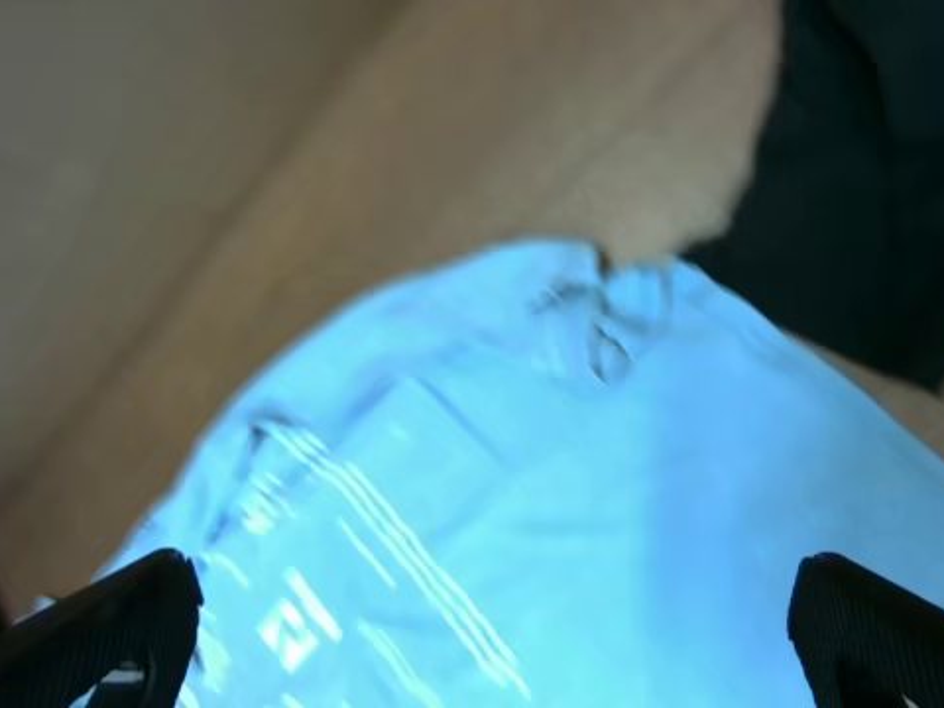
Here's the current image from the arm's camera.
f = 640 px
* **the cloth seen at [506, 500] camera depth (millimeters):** 394
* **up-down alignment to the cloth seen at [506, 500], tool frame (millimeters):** down by 176
